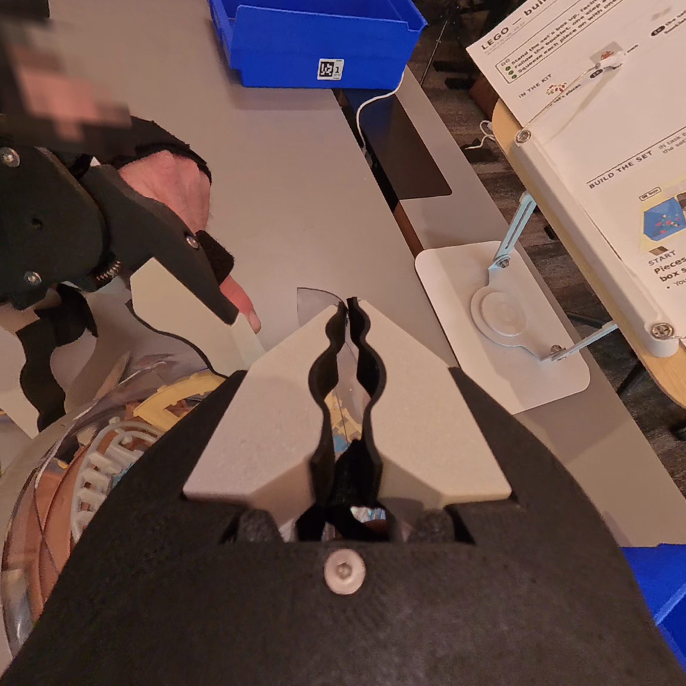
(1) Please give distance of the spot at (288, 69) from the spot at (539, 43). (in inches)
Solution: Estimated: 14.0in.
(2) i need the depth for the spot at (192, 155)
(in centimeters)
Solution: The spot at (192, 155) sits about 18.1cm away.
